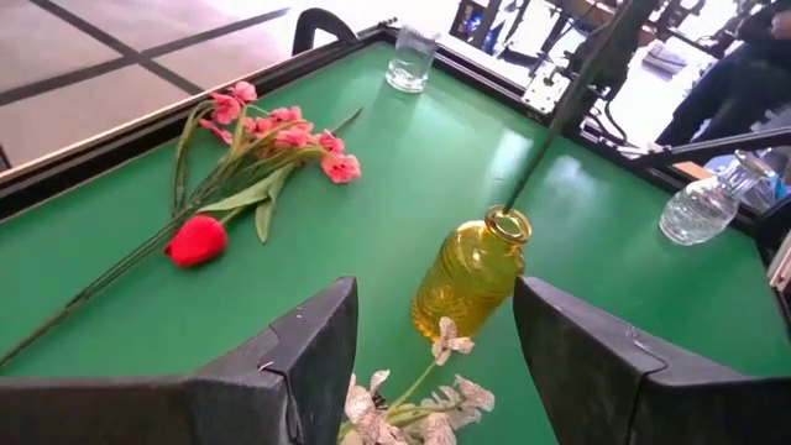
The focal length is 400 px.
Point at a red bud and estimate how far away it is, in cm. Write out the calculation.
Location: (198, 241)
Opposite edges: (176, 264), (219, 221)
Apparent span = √((219 - 176)² + (264 - 221)²) = 61 px
Physical span ≈ 4.6 cm
Depth = focal length × physical span / apparent span = 400 × 4.6 / 61 = 30.2 cm
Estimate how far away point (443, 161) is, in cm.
53.0
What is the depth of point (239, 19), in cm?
238.6
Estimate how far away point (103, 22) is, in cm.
194.9
